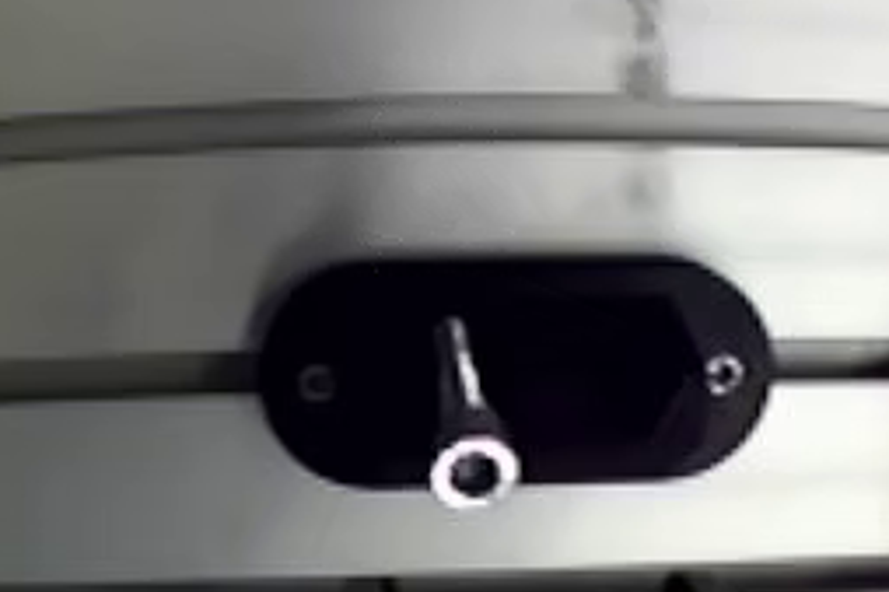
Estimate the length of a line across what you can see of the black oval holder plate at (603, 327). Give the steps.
Real span ≈ 10.4 cm
Opposite edges: (257, 373), (771, 373)
Apparent span = 771 - 257 = 514 px
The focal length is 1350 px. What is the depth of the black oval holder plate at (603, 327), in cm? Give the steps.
Distance = focal length × real span / apparent span = 1350 × 10.4 / 514 = 27.3 cm
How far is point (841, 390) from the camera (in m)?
0.27
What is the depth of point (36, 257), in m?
0.27
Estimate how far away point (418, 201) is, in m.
0.26
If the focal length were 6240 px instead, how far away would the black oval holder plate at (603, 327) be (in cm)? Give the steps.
Distance = focal length × real span / apparent span = 6240 × 10.4 / 514 = 126.3 cm
